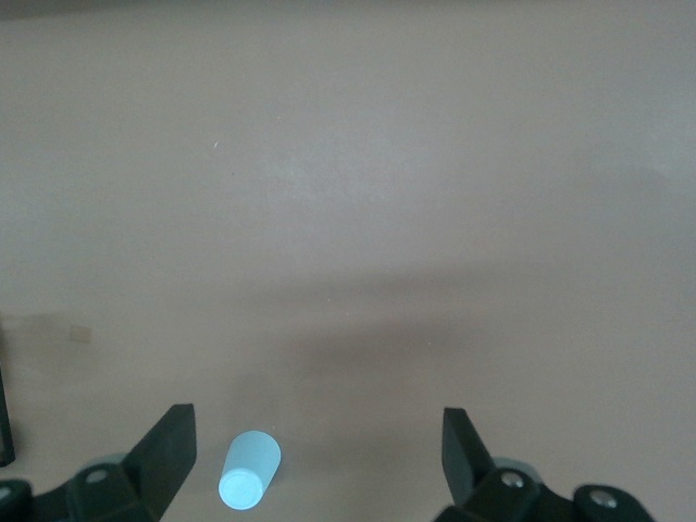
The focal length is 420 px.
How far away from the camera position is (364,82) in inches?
21.91

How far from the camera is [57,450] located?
1.984ft

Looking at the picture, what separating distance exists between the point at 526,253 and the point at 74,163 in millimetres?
629

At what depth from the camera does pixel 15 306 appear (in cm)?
58.2

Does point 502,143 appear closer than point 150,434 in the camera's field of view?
No

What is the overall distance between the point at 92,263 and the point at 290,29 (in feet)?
1.362

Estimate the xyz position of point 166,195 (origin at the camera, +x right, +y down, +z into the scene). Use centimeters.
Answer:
(-25.0, -9.2, 56.9)

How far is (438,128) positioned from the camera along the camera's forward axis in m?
0.563

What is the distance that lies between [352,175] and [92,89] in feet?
1.192

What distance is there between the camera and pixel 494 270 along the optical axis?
583mm

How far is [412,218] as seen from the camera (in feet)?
1.886

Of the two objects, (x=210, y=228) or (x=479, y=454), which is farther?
(x=210, y=228)

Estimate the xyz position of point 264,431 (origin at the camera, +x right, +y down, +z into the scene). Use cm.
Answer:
(-12.4, 24.3, 60.4)

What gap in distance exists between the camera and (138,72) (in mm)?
552

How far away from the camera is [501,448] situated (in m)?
0.610

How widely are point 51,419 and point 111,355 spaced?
0.132 meters

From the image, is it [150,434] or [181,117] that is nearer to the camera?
[150,434]

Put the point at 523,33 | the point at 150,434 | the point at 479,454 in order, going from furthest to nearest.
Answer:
the point at 523,33 > the point at 150,434 > the point at 479,454

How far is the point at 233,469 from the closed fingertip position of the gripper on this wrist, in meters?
0.434

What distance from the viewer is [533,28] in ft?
1.810

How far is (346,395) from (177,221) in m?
0.338

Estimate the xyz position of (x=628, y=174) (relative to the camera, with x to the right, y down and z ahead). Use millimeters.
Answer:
(380, -121, 571)

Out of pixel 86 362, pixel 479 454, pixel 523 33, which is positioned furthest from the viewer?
pixel 86 362

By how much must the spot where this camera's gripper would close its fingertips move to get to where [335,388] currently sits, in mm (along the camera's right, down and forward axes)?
(-11, 120, 435)

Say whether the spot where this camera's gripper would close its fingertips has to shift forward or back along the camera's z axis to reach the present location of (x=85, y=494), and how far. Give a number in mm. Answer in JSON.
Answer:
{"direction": "back", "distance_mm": 63}

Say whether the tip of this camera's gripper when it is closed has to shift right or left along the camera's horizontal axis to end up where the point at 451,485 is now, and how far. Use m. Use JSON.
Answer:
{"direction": "right", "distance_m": 0.045}

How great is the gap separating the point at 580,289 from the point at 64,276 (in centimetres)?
71.9
